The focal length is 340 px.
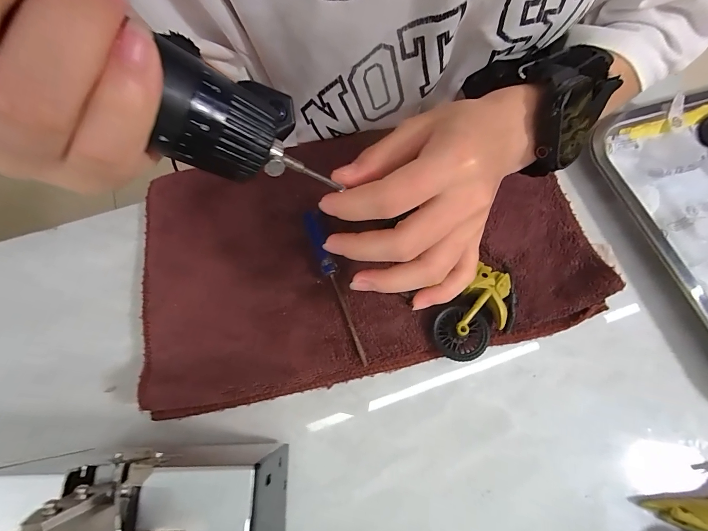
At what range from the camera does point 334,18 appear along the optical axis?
0.21m

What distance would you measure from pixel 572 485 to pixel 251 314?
24.3 cm

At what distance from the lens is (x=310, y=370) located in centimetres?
23.4

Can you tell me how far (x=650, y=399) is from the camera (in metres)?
0.24

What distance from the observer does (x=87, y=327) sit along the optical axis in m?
0.26

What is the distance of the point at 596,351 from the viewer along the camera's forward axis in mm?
256

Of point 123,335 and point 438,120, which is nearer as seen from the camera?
point 438,120

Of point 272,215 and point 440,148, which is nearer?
point 440,148

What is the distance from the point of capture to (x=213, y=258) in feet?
0.88

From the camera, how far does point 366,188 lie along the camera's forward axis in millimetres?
164

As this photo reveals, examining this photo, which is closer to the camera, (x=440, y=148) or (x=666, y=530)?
(x=440, y=148)

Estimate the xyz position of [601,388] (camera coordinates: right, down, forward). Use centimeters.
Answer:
(17.7, 8.8, 24.7)

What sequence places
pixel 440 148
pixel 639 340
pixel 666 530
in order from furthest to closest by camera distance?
pixel 639 340, pixel 666 530, pixel 440 148

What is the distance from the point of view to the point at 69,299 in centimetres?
26.5

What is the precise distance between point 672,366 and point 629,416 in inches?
1.99

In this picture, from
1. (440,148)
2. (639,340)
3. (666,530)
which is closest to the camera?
(440,148)

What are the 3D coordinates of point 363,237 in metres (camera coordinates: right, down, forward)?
(0.005, -0.014, 0.178)

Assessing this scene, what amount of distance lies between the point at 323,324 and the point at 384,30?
0.640ft

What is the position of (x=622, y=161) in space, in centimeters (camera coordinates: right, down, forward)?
(23.5, -9.1, 30.2)

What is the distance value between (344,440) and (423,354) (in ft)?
0.26

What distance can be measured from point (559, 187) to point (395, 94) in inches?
6.10

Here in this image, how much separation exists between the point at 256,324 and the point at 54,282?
169mm

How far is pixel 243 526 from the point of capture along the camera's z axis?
0.483 feet
